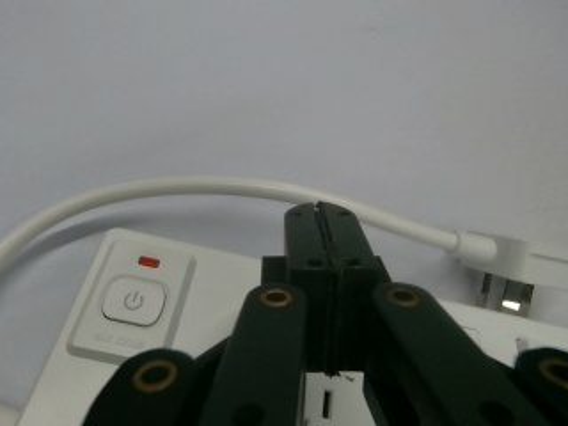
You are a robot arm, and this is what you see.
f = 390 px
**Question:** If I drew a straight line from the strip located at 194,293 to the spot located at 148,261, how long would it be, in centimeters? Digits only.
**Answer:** 1.9

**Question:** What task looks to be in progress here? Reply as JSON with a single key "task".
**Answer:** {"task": "plugging in or unplugging a plug at a power strip"}

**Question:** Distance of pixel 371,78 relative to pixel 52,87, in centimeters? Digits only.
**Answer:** 17.9

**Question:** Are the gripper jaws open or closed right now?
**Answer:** Closed

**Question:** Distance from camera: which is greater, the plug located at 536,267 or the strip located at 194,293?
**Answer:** plug

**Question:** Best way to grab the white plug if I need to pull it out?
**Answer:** Grip the plug body, not the cord

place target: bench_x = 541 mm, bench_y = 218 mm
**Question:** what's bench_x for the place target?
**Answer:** 541 mm

